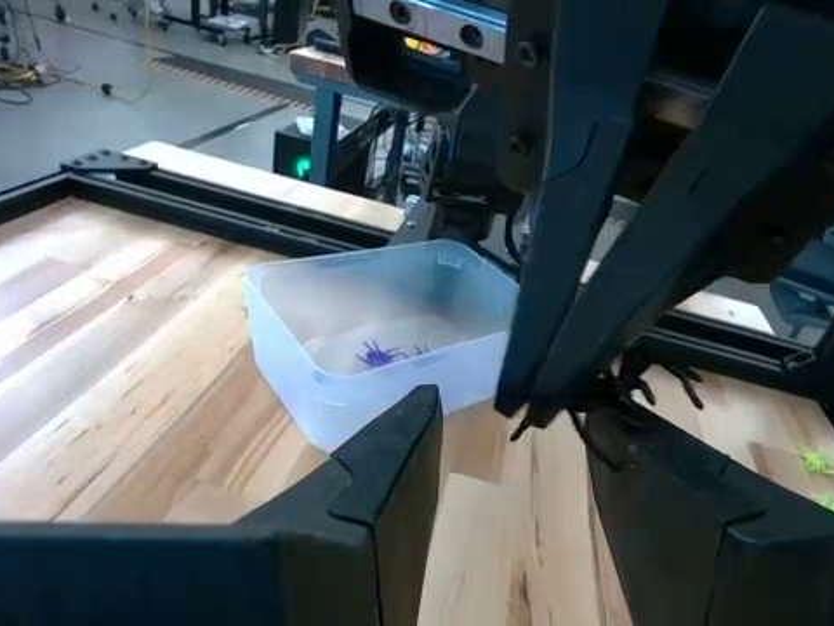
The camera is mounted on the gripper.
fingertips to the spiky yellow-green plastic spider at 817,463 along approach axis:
27.6 cm
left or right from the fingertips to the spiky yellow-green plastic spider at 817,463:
right
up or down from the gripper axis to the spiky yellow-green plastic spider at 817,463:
down
